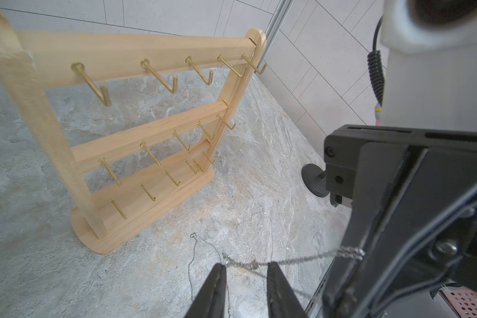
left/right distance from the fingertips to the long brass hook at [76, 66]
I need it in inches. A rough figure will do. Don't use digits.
Left: four inches.

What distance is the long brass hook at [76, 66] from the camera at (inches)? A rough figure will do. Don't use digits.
Four inches.

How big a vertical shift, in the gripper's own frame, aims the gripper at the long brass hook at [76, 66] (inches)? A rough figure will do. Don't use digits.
Up: four inches.

